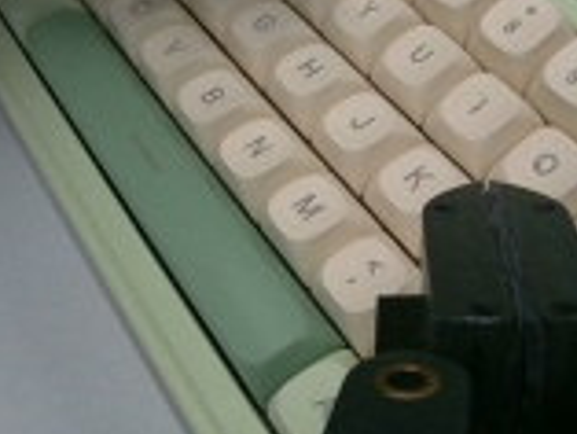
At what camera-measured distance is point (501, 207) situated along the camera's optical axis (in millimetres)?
104

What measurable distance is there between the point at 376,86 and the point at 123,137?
5.5 cm

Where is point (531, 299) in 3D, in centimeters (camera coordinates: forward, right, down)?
(7.9, 2.5, 0.9)

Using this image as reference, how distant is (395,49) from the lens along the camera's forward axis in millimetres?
165

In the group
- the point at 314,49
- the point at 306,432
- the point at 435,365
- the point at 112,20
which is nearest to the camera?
the point at 435,365

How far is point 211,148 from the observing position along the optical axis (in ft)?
0.550

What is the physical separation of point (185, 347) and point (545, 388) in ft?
0.281

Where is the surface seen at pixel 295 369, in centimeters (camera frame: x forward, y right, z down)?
(13.6, 0.2, 2.5)

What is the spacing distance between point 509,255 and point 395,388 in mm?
25

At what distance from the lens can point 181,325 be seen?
0.152m

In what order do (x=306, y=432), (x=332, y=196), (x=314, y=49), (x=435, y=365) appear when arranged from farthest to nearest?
(x=314, y=49), (x=332, y=196), (x=306, y=432), (x=435, y=365)

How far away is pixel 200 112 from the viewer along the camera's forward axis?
0.562ft

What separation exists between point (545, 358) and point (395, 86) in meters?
0.097

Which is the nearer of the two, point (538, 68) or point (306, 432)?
point (306, 432)

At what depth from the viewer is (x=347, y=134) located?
15.7cm

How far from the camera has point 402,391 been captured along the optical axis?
0.070 metres

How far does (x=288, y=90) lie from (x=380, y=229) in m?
0.040

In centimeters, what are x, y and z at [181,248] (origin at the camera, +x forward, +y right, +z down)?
(15.7, -1.9, 0.6)

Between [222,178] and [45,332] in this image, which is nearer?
[222,178]

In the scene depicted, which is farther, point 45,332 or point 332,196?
point 45,332

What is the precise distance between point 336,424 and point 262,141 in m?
0.104

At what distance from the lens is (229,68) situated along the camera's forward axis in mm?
179

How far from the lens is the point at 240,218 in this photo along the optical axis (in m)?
0.158
